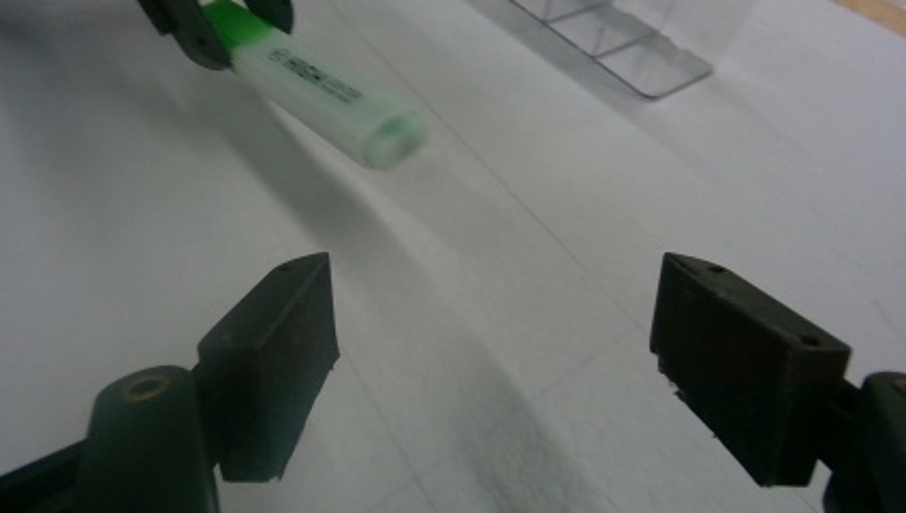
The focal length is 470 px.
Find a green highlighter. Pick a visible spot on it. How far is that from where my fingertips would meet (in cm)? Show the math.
Where the fingertips would meet: pixel (489, 283), depth ≈ 11.2 cm
Green highlighter: pixel (357, 114), depth ≈ 15.1 cm
Forward = object depth − fingertip depth = 15.1 − 11.2 = 3.9 cm
Right of the fingertips ≈ -3.9 cm
Down from the fingertips ≈ -5.2 cm
Straight-line distance = √(forward² + right² + down²) = √(3.9² + (-3.9)² + (-5.2)²) = 7.6 cm
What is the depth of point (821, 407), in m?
0.066
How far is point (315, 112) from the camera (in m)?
0.156
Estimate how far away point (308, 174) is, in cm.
19.9
